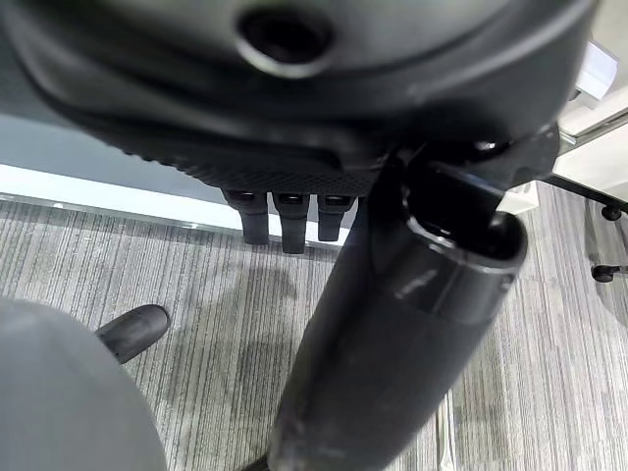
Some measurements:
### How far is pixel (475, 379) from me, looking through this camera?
774 mm

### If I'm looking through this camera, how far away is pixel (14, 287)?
490 mm

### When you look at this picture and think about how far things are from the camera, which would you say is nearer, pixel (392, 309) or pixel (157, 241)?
Pixel (392, 309)

